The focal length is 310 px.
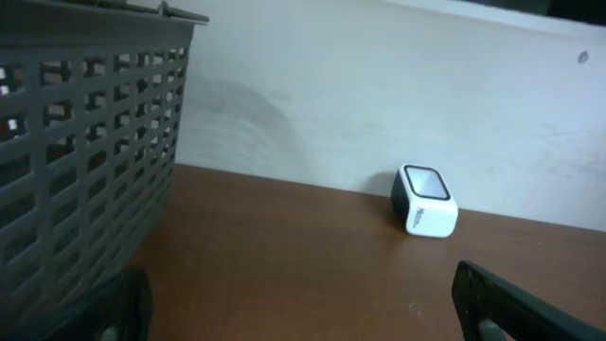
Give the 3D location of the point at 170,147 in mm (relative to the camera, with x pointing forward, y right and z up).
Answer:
(396, -172, 31)

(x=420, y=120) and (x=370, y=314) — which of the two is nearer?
(x=370, y=314)

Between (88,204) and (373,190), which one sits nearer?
(88,204)

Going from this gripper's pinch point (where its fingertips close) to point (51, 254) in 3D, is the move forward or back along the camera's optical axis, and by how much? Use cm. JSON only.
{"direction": "forward", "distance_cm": 10.1}

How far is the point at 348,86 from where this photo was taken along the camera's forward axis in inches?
22.80

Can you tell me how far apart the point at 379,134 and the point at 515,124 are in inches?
10.51

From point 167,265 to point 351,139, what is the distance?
1.318 ft

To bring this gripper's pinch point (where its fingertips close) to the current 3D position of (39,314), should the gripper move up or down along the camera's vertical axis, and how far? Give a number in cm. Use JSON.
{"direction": "down", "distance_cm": 6.0}

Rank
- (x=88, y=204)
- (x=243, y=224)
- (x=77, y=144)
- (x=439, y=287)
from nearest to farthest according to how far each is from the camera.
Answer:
(x=77, y=144), (x=88, y=204), (x=439, y=287), (x=243, y=224)

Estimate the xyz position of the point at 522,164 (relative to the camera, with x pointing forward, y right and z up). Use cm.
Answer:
(62.9, 45.1, 1.4)

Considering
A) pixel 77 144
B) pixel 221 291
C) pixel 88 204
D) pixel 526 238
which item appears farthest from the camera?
pixel 526 238

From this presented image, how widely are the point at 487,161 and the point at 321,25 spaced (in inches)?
16.90

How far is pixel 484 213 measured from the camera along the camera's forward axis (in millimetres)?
661

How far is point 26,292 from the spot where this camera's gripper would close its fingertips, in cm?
19.1

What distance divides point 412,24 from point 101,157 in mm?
521

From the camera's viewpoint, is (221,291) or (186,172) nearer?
(221,291)

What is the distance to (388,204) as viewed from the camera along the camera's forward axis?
628 millimetres

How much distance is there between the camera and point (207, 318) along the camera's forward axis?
1.020 feet

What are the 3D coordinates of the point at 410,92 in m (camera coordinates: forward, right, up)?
(0.580, 0.202, 0.149)

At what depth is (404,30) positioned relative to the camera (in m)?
0.541

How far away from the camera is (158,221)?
1.415ft

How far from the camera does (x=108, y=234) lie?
272mm

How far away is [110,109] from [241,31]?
379 mm

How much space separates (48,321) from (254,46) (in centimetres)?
55.9

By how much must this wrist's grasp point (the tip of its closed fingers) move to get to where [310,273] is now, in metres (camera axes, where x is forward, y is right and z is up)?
(0.304, 0.009, -0.099)

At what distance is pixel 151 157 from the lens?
0.340 metres

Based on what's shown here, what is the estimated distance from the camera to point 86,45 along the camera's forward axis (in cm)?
18.4
